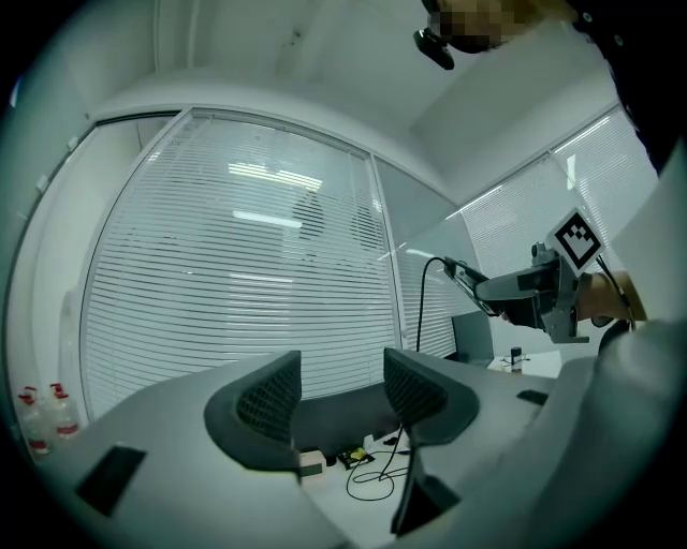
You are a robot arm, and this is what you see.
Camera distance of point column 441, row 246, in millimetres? About 1103 millimetres
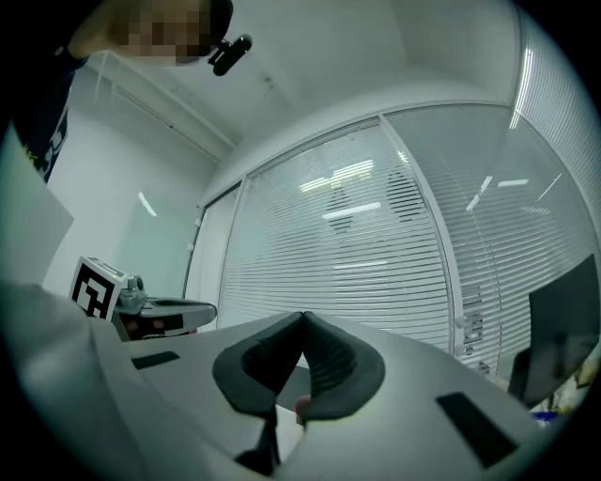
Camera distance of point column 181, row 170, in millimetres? About 1727 millimetres
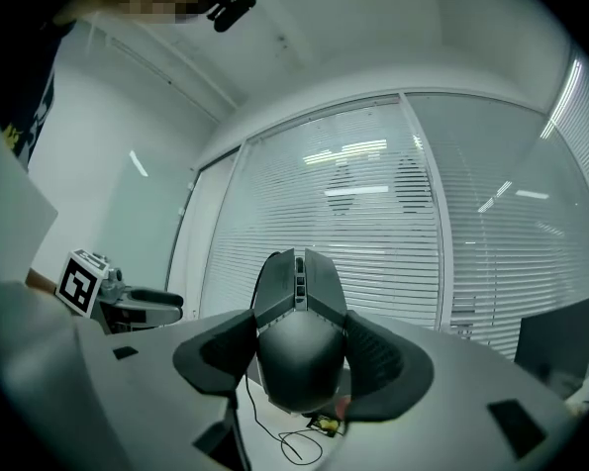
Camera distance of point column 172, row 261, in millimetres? About 1611 millimetres
